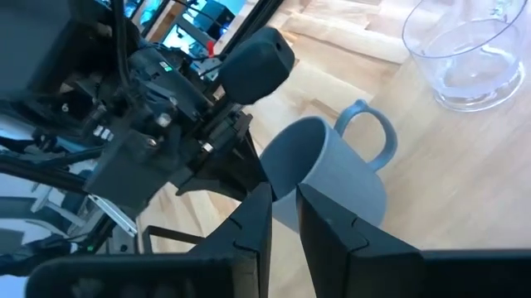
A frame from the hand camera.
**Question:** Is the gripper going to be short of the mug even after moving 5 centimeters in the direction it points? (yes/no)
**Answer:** Yes

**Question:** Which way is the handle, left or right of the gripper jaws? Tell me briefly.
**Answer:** Right, that's it.

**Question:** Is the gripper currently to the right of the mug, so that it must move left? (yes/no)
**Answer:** No

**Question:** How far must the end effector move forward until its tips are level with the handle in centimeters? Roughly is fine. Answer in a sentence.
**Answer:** That'd be 11 centimeters.

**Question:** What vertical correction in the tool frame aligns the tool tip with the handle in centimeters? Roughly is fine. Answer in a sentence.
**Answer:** The handle is 1 centimeter up.

